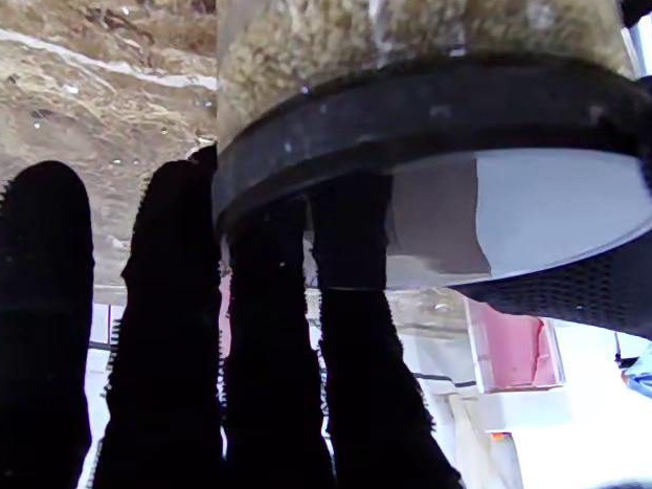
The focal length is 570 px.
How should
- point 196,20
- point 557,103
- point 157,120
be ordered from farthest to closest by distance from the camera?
1. point 157,120
2. point 196,20
3. point 557,103

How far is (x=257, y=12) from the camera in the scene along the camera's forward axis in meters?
0.09

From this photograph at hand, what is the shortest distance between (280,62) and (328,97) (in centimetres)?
1.2

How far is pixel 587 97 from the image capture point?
0.256 ft

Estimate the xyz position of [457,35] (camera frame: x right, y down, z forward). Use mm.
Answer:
(18, -29, 79)

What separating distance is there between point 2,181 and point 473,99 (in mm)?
273

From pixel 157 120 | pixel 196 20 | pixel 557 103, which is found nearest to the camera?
pixel 557 103

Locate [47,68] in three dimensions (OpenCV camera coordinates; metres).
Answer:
(-0.099, -0.063, 0.194)

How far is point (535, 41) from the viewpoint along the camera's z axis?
8.0cm

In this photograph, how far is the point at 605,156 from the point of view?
78 mm

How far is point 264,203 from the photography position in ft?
0.28

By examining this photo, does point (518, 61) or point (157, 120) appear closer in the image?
point (518, 61)

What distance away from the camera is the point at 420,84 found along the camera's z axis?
0.254 feet

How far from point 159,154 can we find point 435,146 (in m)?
0.21

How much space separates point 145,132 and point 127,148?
1.9 cm

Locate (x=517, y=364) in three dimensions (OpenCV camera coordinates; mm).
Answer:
(137, 86, 429)

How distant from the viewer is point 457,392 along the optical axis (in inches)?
42.54

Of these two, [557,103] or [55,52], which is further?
[55,52]

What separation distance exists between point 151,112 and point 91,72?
32 mm

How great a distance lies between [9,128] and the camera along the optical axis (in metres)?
0.23

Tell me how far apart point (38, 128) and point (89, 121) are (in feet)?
0.07

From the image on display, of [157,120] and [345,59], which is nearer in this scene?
[345,59]

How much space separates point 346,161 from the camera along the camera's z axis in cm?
7.8
